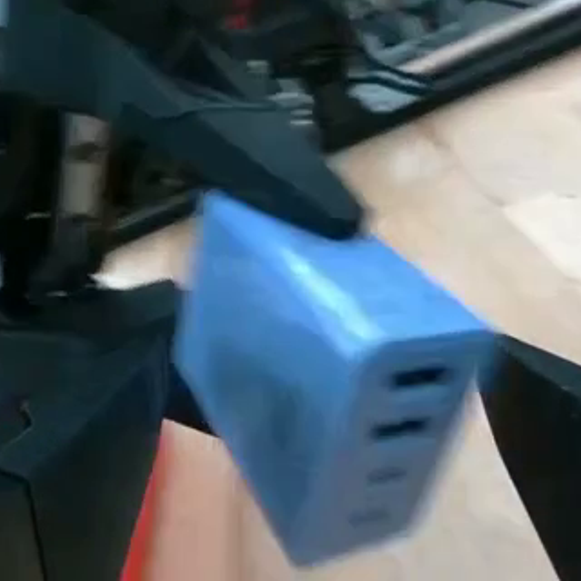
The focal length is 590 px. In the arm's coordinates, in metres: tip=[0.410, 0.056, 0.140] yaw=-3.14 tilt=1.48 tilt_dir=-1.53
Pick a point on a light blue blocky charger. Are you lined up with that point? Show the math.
Light blue blocky charger: pixel (327, 403)
Going straight down, the gripper lands at: (321, 357)
Gap right in the image: about 0.002 m
Gap up in the image: about -0.025 m
Image right, in the arm's axes = (cos(yaw), sin(yaw)) = (cos(-3.14), sin(-3.14)) = (-1.000, -0.002)
Image up, in the arm's axes = (-sin(yaw), cos(yaw)) = (0.002, -1.000)
Move = gap right * image right + gap up * image up = 0.002 * (-1.000, -0.002) + (-0.025) * (0.002, -1.000) = (-0.002, 0.025) m
Goal = tip + move = (0.410, 0.056) + (-0.002, 0.025) = (0.408, 0.081) m
Length of the move = sqrt((-0.002)^2 + 0.025^2) = 0.025 m
Lined up (within 0.02 m)? 0.025 >= 0.02, so no
